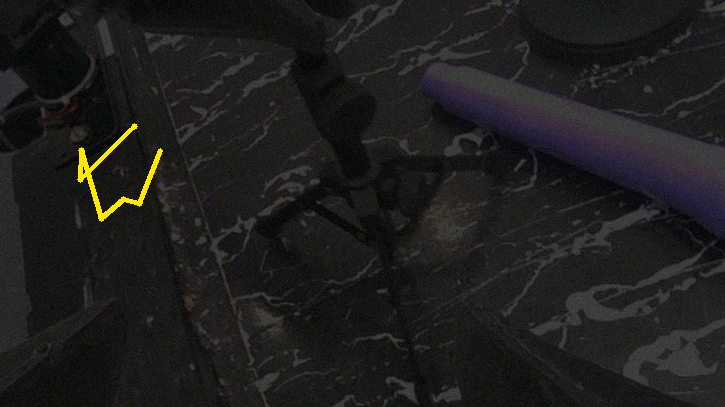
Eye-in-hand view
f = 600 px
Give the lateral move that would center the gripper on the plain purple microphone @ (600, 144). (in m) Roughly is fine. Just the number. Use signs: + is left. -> -0.17
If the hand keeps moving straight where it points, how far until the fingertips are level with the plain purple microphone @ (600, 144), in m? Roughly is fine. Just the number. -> 0.16
